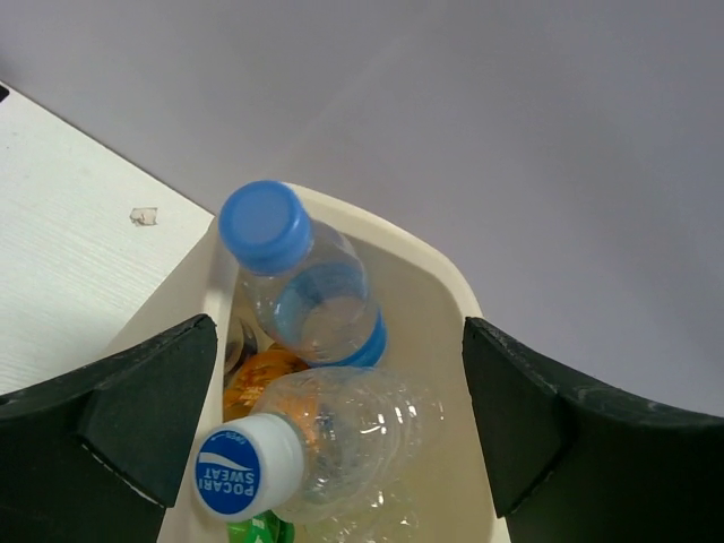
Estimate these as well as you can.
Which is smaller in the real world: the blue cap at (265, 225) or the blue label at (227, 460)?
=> the blue label
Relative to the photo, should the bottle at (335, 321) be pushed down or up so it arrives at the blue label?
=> down
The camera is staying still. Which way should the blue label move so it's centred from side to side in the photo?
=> right
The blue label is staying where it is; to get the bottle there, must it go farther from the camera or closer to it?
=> closer
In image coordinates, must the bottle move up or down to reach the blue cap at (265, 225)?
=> up
